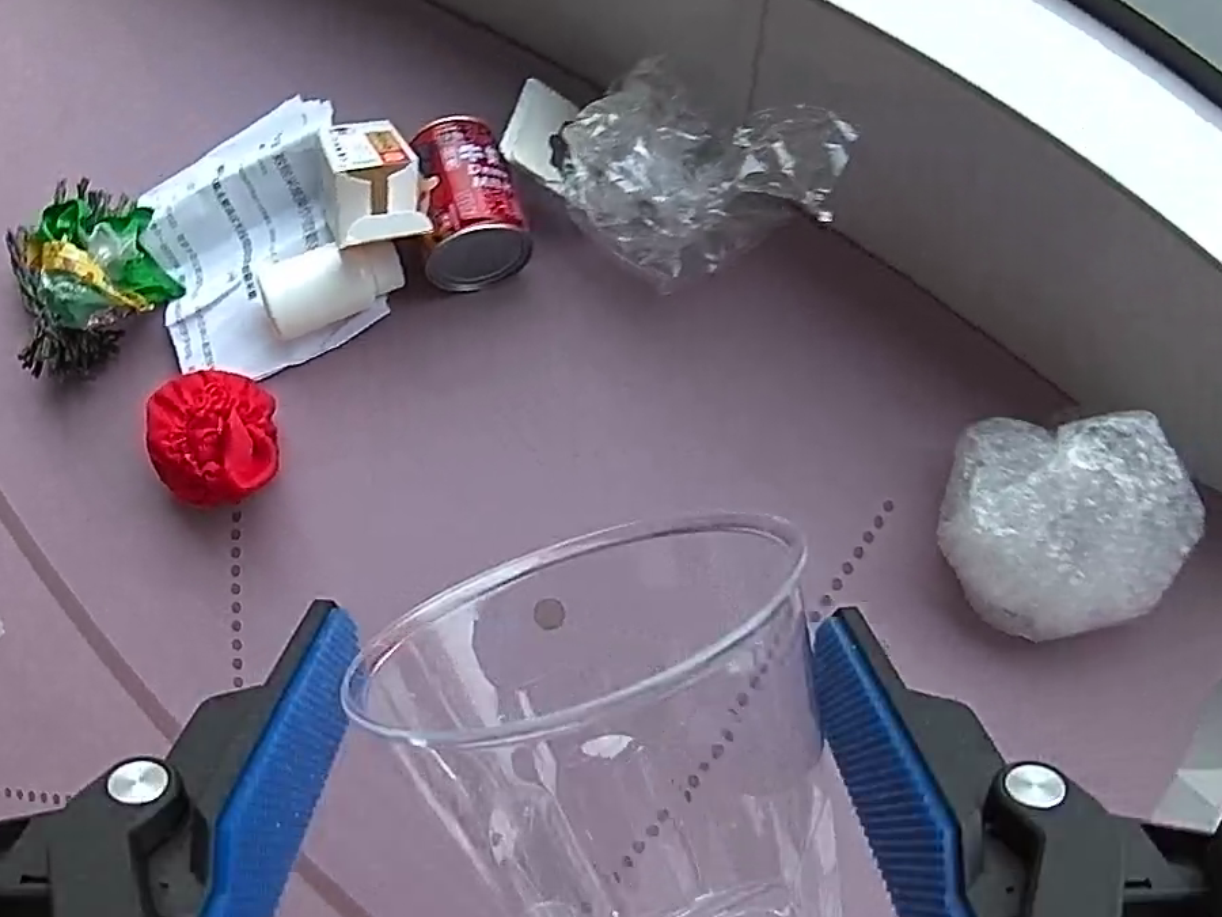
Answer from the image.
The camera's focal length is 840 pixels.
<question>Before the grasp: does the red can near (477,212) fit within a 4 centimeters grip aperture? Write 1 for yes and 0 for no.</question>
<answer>0</answer>
